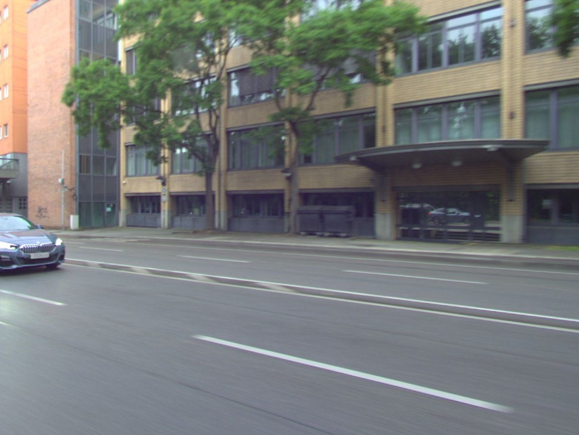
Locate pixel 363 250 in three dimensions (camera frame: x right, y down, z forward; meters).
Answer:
(2.71, 1.18, 18.17)

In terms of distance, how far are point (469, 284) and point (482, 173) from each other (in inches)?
602

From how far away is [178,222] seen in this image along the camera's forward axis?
35431 mm

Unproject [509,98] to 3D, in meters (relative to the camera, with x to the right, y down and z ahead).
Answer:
(9.68, -5.20, 22.58)

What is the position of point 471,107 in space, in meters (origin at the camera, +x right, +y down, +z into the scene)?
(8.69, -5.19, 24.17)

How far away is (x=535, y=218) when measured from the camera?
2306cm

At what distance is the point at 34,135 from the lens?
126 feet

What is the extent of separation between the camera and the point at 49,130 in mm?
36996

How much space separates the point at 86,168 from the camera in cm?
3925

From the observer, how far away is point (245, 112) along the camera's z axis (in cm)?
3118

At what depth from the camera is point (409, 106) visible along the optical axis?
2540 cm

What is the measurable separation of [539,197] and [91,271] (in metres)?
25.4

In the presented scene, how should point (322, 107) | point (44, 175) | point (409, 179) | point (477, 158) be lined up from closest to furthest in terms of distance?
point (477, 158) < point (409, 179) < point (322, 107) < point (44, 175)

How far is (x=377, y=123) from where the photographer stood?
25.9 metres

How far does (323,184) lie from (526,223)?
1021 cm

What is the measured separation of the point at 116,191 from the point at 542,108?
30667 millimetres

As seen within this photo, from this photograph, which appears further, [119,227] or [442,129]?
[119,227]

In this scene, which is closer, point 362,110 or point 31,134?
point 362,110

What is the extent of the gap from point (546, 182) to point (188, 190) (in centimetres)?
2228

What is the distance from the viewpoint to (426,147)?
69.1 feet

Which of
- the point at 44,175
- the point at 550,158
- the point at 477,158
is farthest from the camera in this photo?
the point at 44,175

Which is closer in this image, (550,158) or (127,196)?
(550,158)

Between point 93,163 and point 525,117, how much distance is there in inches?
1280
